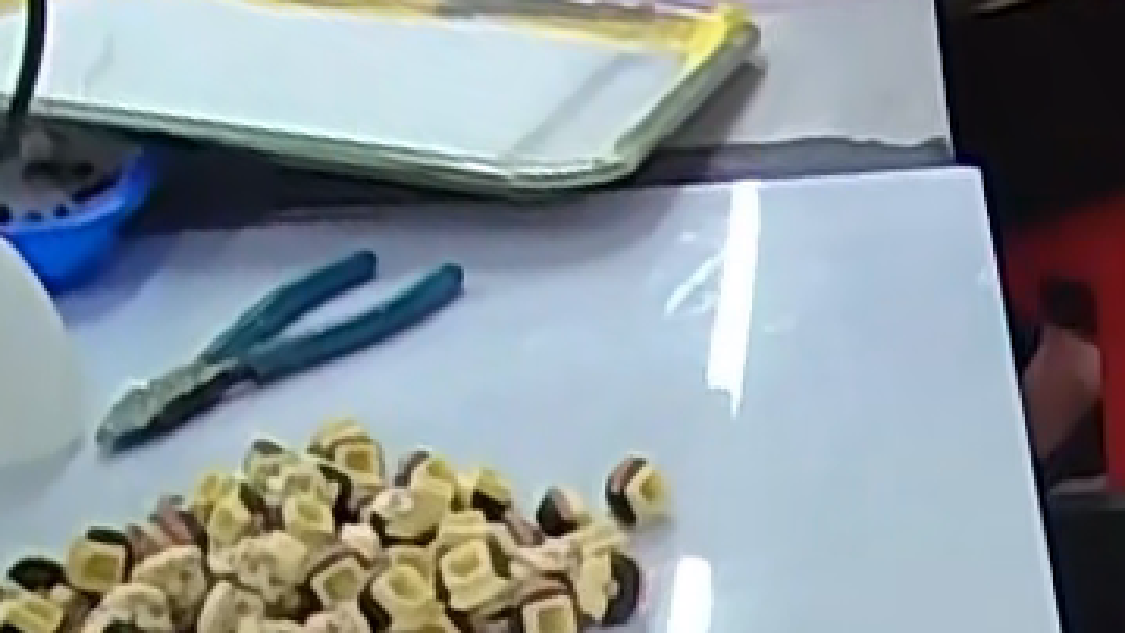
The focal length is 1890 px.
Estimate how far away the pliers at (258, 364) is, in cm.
58.3
